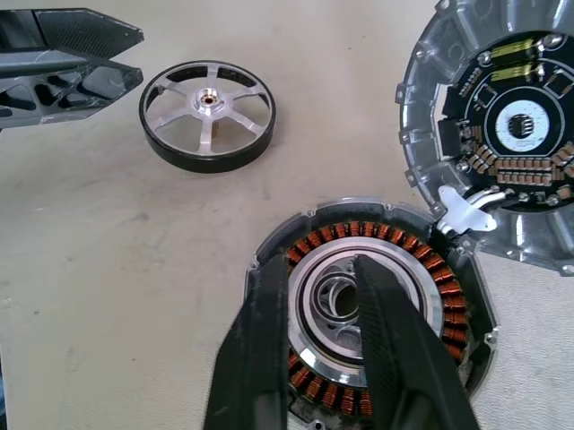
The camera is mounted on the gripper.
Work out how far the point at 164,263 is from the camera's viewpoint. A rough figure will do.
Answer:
18 cm
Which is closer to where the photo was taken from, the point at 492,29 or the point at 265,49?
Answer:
the point at 492,29
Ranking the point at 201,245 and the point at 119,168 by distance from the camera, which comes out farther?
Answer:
the point at 119,168
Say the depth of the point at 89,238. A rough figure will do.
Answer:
20 cm
